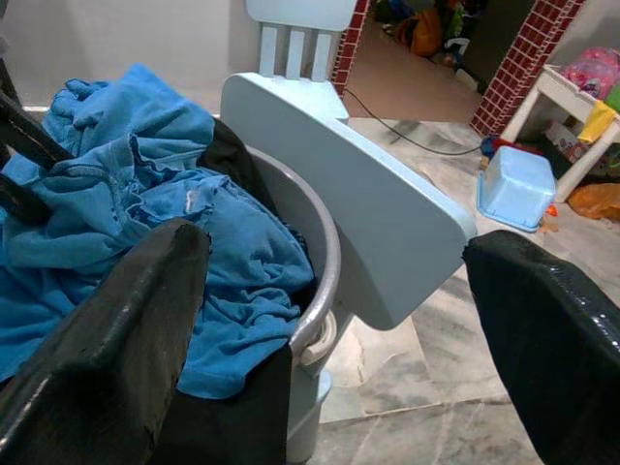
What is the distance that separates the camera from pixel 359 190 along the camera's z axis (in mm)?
435

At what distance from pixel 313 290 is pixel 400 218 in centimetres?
12.0

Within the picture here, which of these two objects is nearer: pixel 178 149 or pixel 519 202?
pixel 178 149

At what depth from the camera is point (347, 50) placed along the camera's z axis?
1.440 meters

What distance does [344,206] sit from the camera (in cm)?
45.6

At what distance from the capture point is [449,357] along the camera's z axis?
3.458 ft

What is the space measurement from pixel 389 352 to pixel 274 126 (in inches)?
29.41

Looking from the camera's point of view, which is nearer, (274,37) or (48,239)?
(48,239)

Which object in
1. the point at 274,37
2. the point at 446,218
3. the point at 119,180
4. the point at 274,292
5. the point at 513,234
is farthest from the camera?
the point at 274,37

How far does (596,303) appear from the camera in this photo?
6.6 cm

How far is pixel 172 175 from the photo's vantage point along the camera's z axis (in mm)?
319

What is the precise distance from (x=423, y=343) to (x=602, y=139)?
1.139 m

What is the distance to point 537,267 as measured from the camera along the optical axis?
0.247 ft

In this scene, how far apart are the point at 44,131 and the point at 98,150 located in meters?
0.035

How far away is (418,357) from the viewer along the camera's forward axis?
1.035 meters

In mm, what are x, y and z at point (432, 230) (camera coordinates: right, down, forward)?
(124, 1, 391)

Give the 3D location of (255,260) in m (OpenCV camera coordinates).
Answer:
(-0.042, 0.025, 0.315)

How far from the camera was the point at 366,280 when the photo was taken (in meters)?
0.467

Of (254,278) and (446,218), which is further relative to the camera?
(446,218)

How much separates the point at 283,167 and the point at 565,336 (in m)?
0.415

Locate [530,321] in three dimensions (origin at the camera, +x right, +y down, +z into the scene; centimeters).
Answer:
(4.3, 1.8, 7.5)

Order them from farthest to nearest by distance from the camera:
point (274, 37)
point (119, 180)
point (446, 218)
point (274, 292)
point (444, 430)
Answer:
point (274, 37)
point (444, 430)
point (446, 218)
point (274, 292)
point (119, 180)

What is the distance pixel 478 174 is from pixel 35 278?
70.10 inches
